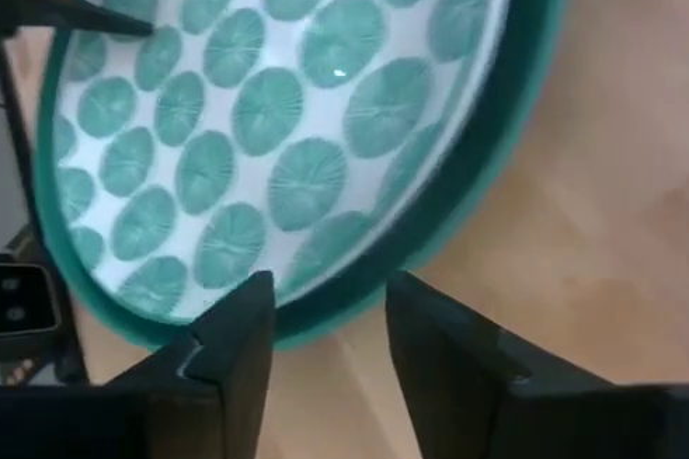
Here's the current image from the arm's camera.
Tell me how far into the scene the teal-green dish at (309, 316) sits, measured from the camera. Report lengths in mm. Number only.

140

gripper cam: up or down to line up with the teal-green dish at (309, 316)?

down

